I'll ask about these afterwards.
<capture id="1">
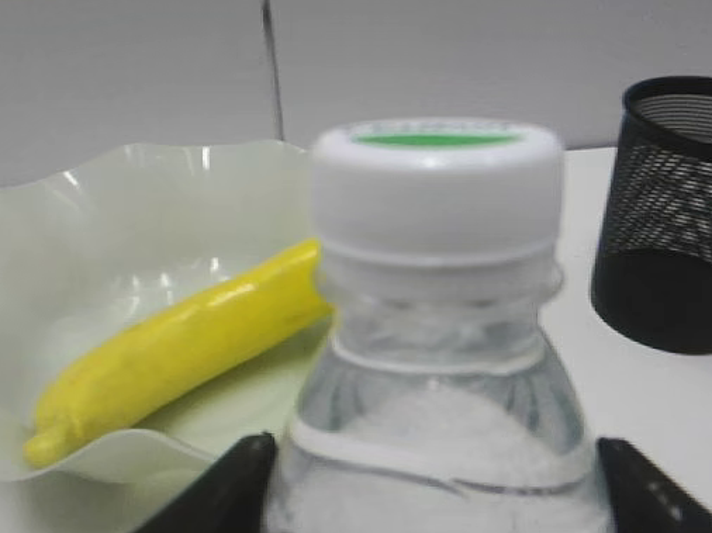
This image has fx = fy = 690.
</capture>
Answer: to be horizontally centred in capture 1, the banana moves right.
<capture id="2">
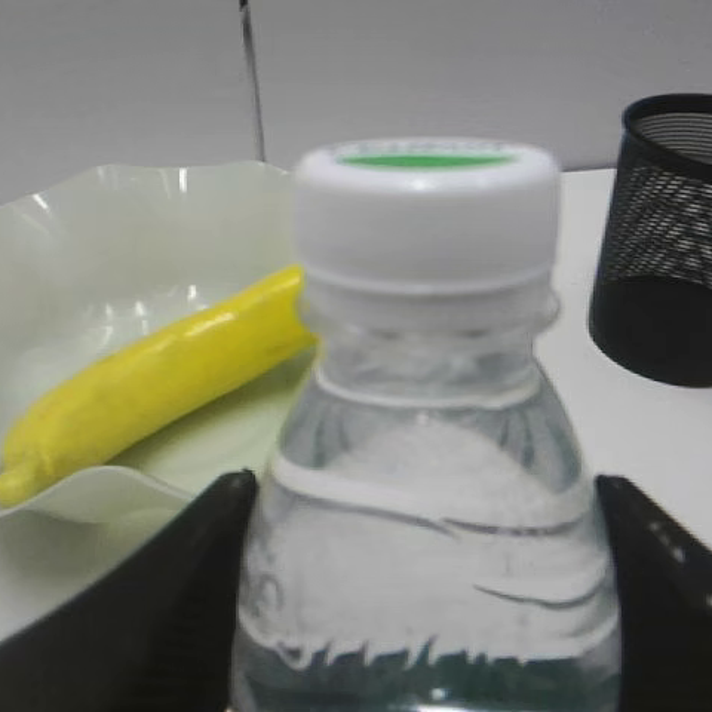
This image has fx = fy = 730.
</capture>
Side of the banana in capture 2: left.
